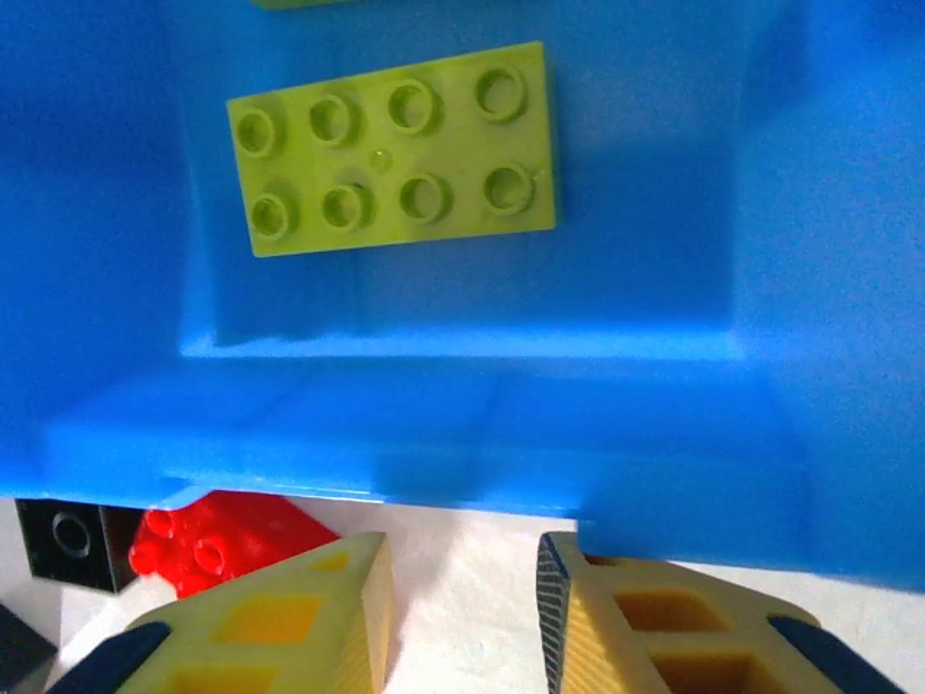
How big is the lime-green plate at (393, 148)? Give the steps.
True size ~ 6.3 cm
Edges: (242, 189), (552, 133)
Size in the image = sqrt((552 - 242)**2 + (189 - 133)**2) = 315 px
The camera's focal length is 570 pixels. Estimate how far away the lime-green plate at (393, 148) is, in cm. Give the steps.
Depth = focal length * true size / size in the image = 570 * 6.3 / 315 = 11.4 cm
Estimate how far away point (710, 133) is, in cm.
10.9
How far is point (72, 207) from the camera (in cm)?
11.2
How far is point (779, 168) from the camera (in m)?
0.092
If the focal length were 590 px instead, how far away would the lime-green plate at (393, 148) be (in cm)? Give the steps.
Depth = focal length * true size / size in the image = 590 * 6.3 / 315 = 11.8 cm
